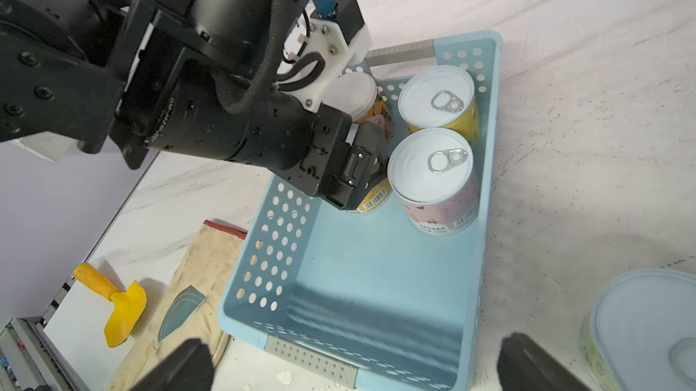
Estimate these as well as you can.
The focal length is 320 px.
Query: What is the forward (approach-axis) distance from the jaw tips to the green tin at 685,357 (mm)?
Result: 46 millimeters.
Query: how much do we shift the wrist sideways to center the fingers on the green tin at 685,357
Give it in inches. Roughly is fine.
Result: Estimate: 7 inches right.
